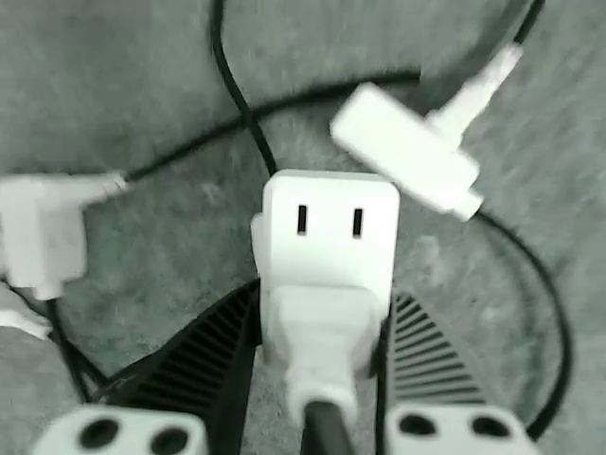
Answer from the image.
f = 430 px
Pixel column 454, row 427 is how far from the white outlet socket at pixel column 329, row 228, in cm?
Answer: Best guess: 4.8 centimeters.
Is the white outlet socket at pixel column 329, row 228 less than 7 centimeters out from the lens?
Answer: no
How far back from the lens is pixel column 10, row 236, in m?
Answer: I'd say 0.185 meters.
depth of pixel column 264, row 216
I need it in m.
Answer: It's about 0.103 meters away.
